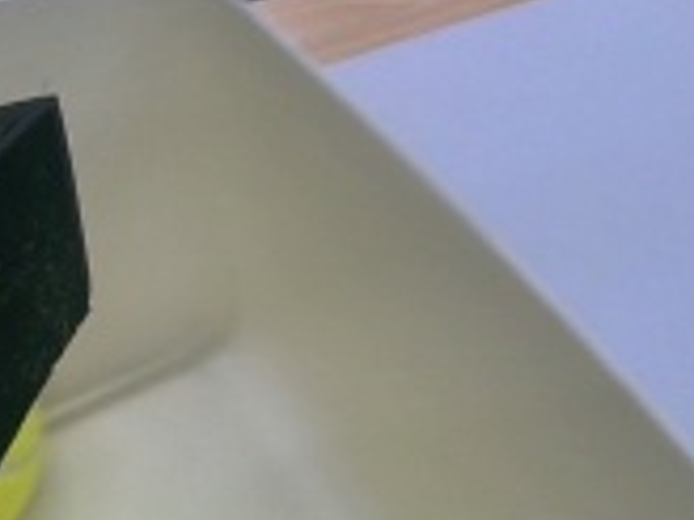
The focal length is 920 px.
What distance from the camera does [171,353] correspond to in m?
0.336

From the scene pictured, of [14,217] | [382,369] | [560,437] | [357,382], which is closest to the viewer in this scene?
[14,217]

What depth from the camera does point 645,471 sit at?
16.5 centimetres

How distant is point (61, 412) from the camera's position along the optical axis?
32.4 centimetres

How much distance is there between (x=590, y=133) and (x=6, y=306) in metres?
0.377

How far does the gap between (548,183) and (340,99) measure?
0.214m

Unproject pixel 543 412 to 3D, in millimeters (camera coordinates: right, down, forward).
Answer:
(41, 31, 187)

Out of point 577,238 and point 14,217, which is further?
point 577,238

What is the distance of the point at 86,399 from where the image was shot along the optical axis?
1.075 feet

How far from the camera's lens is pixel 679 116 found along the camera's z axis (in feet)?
1.431

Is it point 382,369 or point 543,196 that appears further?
point 543,196

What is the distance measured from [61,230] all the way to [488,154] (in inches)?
13.34

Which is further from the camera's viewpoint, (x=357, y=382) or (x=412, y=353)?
(x=357, y=382)

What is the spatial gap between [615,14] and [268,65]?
1.064 feet

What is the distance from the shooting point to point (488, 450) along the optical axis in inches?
8.53

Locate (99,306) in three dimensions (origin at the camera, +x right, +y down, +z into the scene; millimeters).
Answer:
(-80, 15, 312)

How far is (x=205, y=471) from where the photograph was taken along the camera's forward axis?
30.8cm

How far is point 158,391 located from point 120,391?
13mm

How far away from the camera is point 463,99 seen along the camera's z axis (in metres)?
0.443

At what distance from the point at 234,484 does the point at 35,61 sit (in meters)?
0.144

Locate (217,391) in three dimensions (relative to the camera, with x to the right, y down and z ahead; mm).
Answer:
(-44, 46, 329)

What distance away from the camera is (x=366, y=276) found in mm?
237

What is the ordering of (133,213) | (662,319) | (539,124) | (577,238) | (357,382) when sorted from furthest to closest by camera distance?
(539,124)
(577,238)
(662,319)
(133,213)
(357,382)
